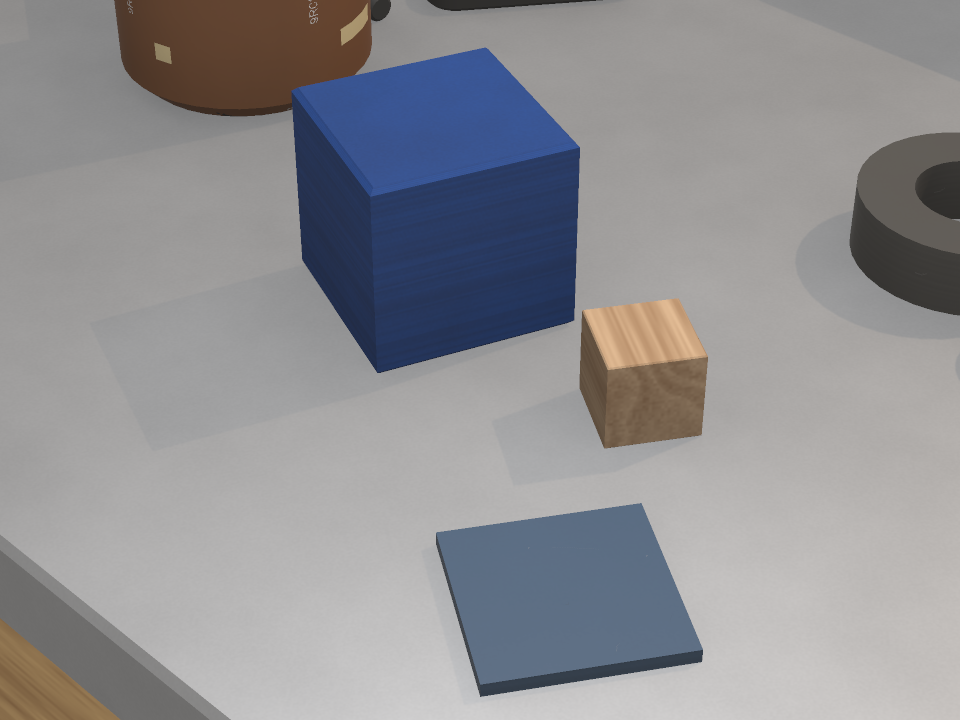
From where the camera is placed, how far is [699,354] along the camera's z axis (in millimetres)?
477

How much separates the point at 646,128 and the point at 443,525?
7.43 inches

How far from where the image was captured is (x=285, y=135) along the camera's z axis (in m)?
0.605

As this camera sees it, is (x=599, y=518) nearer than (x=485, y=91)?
Yes

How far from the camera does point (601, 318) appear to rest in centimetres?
48.8

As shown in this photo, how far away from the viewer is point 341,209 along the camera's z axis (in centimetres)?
50.2

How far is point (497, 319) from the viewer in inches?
20.30

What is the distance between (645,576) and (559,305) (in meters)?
0.099

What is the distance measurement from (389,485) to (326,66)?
7.07 inches

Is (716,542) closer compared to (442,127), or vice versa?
(716,542)

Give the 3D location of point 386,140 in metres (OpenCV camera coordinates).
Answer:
(-0.023, -0.054, 0.495)

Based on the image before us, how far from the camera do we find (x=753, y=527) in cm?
46.4

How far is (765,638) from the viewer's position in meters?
0.436

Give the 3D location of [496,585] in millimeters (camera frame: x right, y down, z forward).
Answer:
(4, 50, 444)

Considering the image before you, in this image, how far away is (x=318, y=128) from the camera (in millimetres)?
503

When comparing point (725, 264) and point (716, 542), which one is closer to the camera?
point (716, 542)

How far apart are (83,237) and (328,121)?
0.097 m
